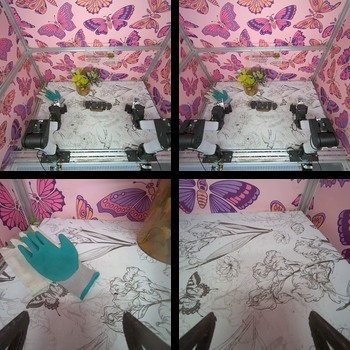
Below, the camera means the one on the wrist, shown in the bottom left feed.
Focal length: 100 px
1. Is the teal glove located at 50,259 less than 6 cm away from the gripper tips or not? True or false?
False.
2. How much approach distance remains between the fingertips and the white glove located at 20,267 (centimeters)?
13.4 cm.
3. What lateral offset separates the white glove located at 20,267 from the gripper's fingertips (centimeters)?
12.9 cm to the left.
